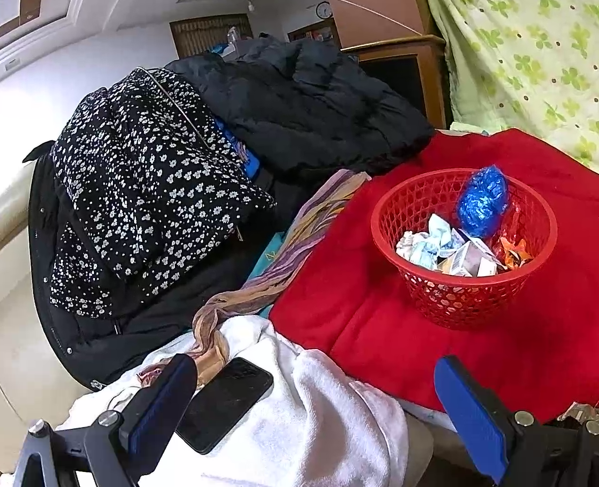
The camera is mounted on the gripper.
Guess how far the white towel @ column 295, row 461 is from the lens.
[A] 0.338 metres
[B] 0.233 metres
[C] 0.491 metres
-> B
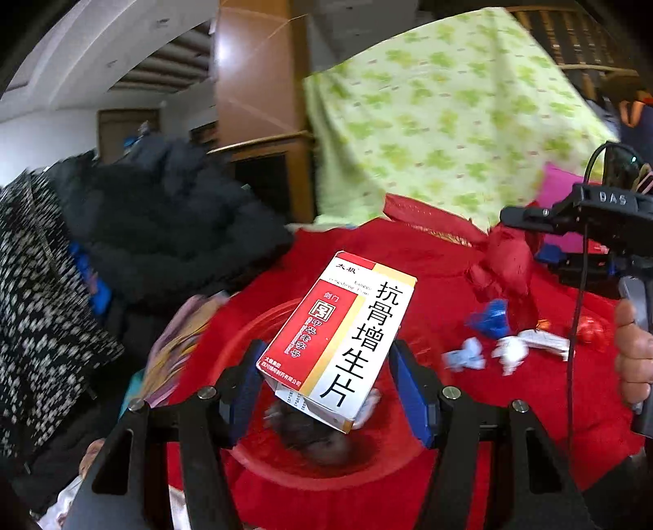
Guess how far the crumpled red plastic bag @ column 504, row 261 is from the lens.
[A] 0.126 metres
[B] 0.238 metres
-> A
